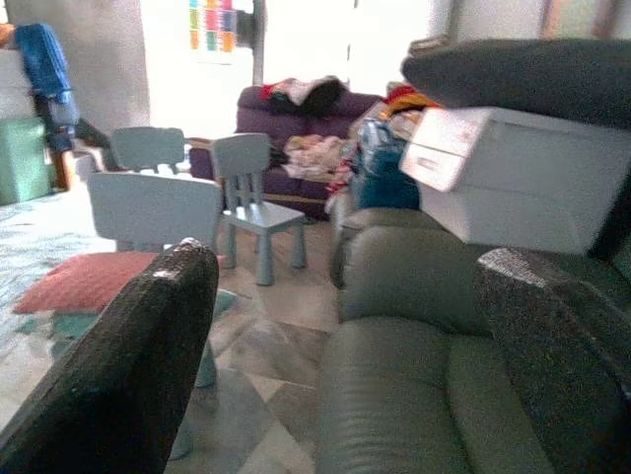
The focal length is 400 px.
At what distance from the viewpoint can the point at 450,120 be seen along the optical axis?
1004 millimetres

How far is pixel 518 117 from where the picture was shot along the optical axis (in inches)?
33.09

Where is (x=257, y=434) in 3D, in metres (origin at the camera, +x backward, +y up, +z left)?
(-1.136, -0.571, 0.156)

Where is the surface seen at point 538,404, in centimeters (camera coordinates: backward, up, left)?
(-7.7, -3.3, -4.4)

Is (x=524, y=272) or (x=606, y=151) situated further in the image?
(x=606, y=151)

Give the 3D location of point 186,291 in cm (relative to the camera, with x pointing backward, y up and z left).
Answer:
(-7.7, -1.1, 2.4)

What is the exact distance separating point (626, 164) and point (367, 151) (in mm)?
735

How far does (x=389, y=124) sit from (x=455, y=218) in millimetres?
584

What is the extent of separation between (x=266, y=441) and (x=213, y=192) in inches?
27.88

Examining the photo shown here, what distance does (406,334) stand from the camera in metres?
0.830

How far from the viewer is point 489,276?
94 millimetres

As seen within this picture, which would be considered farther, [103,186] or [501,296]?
[103,186]

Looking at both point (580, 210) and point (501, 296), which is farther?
point (580, 210)

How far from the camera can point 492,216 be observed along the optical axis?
0.912 meters

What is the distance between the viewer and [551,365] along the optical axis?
0.072 m

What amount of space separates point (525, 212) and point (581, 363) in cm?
95.9

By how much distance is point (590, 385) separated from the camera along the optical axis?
6.3 cm

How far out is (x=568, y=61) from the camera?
81.8cm

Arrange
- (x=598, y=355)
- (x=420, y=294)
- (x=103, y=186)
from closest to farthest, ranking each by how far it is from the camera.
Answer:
(x=598, y=355)
(x=420, y=294)
(x=103, y=186)

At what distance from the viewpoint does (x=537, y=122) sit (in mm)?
848

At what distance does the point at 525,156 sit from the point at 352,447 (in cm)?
68.7

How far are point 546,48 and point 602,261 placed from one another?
1.635ft

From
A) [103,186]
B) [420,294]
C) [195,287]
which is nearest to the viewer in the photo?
[195,287]
